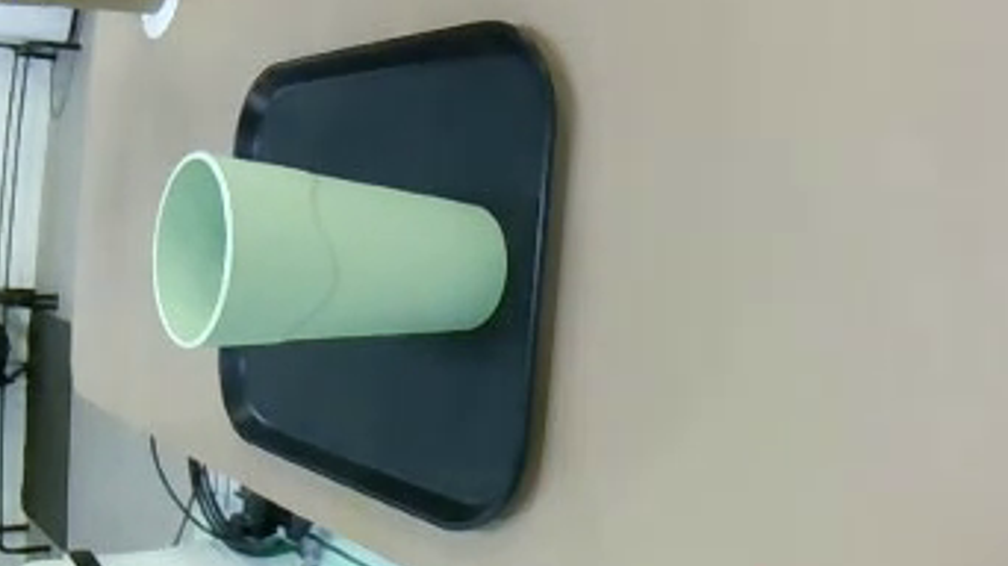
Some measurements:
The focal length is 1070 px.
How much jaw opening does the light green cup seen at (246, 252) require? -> ~0.07 m.
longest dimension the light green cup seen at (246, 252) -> ~0.17 m.
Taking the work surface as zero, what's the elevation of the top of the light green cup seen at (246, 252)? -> ~0.16 m.
